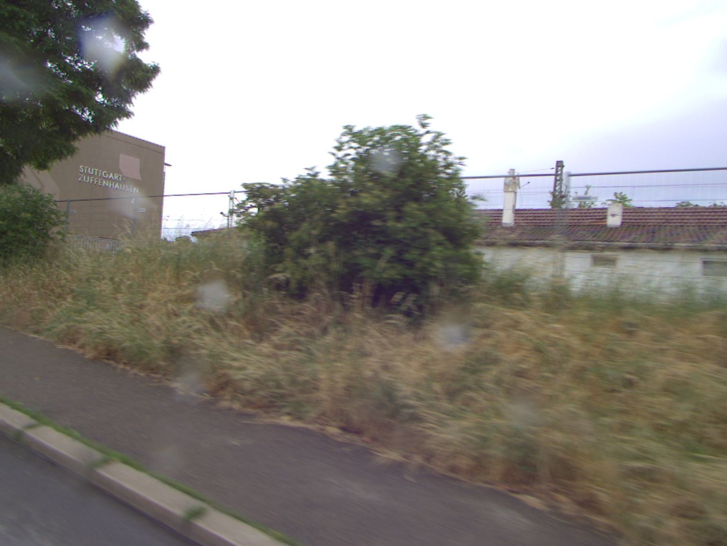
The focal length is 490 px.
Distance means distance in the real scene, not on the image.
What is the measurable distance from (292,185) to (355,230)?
1044mm

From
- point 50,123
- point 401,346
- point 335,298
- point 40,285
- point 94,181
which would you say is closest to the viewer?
point 401,346

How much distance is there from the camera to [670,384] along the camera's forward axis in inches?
173

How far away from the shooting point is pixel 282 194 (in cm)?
771

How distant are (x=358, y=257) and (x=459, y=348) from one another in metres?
1.89

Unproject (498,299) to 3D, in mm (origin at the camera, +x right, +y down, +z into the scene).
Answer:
(1921, 358, 6943)

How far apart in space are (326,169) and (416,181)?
1.26 meters

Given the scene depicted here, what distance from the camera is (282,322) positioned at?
6.64 metres

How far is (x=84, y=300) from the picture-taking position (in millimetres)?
7535

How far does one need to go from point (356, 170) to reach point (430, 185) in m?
1.03

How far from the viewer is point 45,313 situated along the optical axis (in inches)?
310

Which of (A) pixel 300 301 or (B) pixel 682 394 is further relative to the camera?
(A) pixel 300 301

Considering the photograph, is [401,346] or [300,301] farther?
[300,301]

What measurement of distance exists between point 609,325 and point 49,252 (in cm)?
1047

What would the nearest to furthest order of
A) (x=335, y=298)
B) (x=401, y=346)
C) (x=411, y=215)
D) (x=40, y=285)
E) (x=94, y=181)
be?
(x=401, y=346), (x=411, y=215), (x=335, y=298), (x=40, y=285), (x=94, y=181)

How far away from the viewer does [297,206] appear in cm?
751

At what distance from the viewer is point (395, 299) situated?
6.81 m

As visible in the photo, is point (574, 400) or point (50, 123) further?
point (50, 123)

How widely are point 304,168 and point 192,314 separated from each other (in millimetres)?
2742

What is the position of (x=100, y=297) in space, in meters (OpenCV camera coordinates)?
(-3.89, 0.35, 7.21)

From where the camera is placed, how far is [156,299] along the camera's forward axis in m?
7.74

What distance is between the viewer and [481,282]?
6558mm

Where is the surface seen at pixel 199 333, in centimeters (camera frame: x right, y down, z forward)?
(-187, 67, 557)
